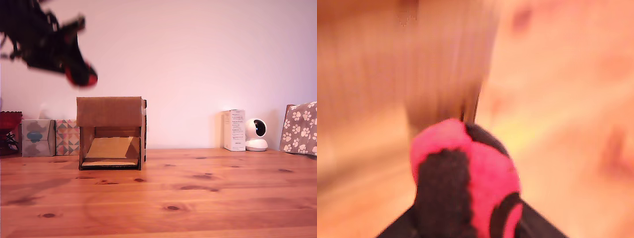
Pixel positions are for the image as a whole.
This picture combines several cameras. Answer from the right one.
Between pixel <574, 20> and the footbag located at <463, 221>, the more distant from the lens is pixel <574, 20>.
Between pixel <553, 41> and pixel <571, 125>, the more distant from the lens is pixel <553, 41>.
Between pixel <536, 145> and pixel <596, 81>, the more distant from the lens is pixel <596, 81>.
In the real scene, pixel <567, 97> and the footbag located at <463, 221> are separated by 0.390m, point to point.
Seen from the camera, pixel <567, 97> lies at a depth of 0.462m.
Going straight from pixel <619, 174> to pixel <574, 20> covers 0.243m.
